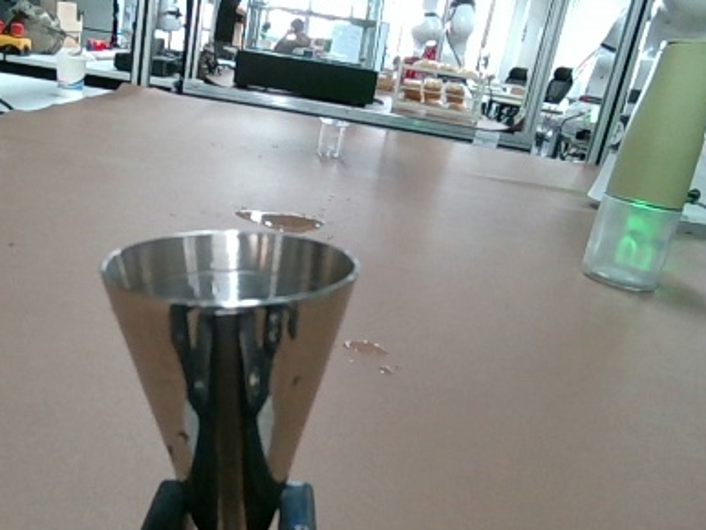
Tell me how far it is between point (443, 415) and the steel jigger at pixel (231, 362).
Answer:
291 mm
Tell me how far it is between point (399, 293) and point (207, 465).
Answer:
457 mm
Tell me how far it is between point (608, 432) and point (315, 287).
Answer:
318 mm
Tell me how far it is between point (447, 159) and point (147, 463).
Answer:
1218 mm
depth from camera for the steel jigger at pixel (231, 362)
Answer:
109 mm
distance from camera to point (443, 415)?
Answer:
385 mm
